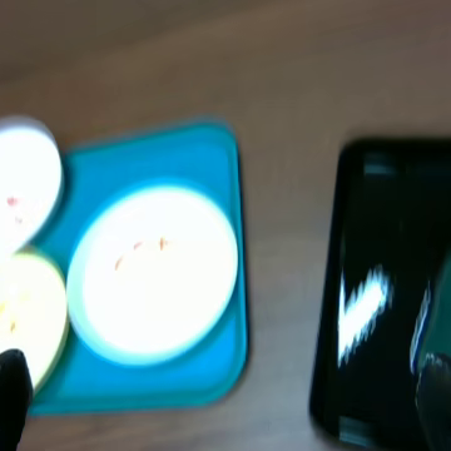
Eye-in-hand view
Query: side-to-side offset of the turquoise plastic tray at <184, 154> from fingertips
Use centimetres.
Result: Something like 4.8 centimetres left.
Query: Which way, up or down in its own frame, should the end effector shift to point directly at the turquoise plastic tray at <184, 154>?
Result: The gripper should go down.
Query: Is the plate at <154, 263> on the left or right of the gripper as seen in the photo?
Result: Easy: left.
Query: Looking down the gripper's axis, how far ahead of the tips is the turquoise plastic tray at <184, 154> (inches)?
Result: The turquoise plastic tray at <184, 154>: 16.2 inches.
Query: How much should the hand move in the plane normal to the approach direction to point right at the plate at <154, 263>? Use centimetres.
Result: Move the gripper 7.4 centimetres left and 14.7 centimetres down.
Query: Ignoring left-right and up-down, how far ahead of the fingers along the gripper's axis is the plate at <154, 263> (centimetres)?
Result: 30.4 centimetres in the pointing direction.
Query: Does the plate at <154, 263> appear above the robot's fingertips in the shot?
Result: Yes.
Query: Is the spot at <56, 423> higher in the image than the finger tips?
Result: No.
